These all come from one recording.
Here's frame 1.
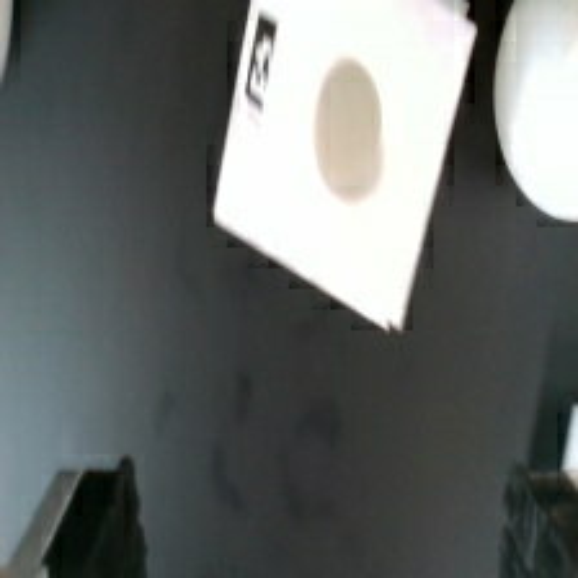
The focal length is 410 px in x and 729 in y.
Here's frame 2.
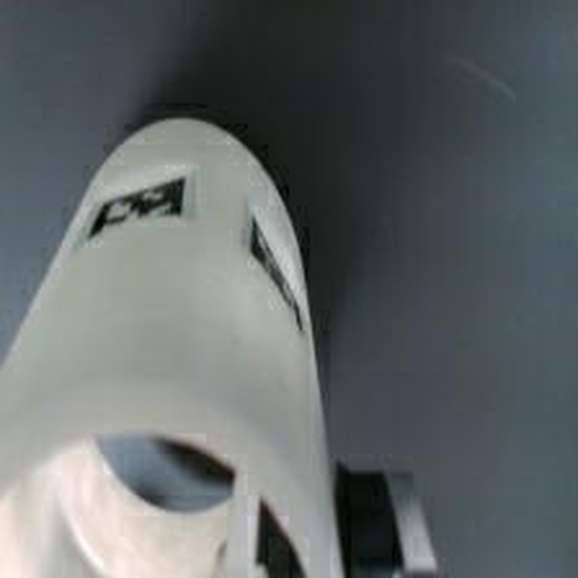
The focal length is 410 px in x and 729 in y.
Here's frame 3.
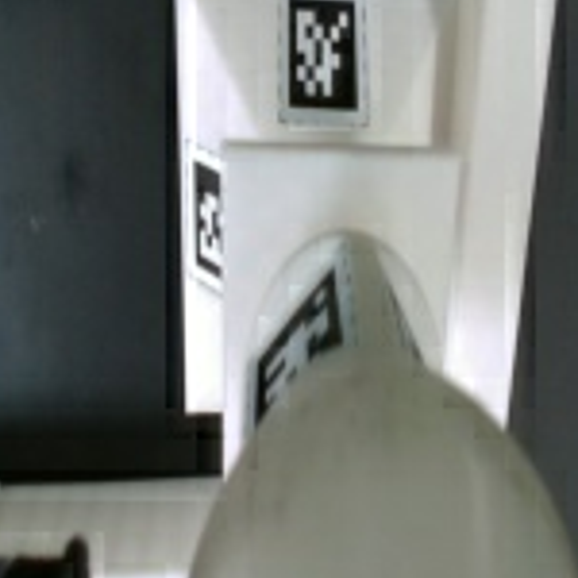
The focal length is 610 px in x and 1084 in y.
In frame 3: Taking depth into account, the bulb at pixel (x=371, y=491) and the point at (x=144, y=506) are 16 cm apart.
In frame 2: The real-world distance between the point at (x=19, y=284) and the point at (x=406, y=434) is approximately 16 cm.
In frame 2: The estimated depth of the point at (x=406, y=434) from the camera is 16 cm.
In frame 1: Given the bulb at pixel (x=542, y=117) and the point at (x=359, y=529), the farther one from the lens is the point at (x=359, y=529).
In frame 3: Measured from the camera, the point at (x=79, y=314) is 21 cm away.
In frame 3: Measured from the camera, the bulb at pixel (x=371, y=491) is 7 cm away.
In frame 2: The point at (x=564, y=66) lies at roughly 15 cm from the camera.
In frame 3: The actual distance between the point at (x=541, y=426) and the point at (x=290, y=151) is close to 14 cm.
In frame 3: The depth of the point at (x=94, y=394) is 22 cm.
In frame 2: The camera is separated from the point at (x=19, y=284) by 16 cm.
